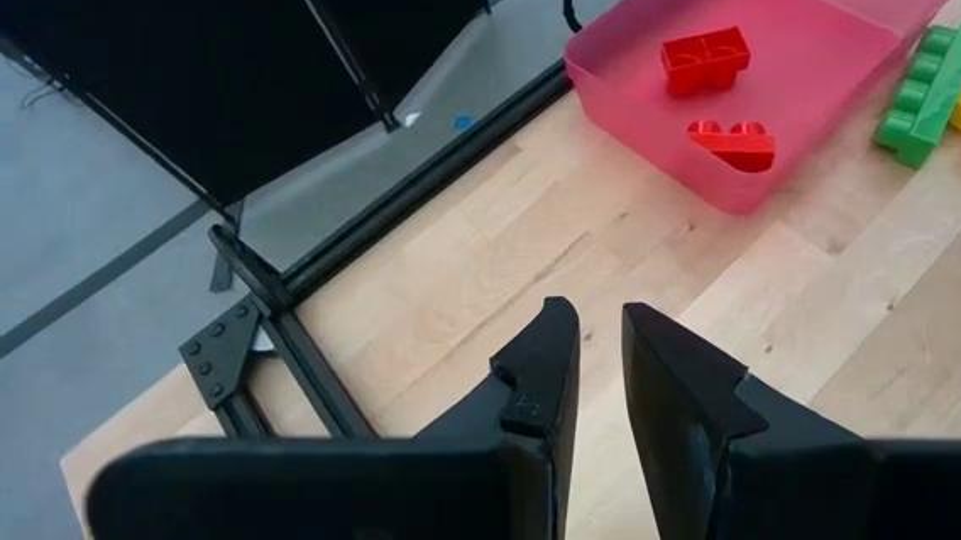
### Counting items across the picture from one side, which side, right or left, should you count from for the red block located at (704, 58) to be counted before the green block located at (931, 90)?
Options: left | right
left

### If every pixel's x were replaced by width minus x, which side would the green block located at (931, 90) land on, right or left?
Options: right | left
left

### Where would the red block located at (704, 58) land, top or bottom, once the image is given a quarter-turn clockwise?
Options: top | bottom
bottom

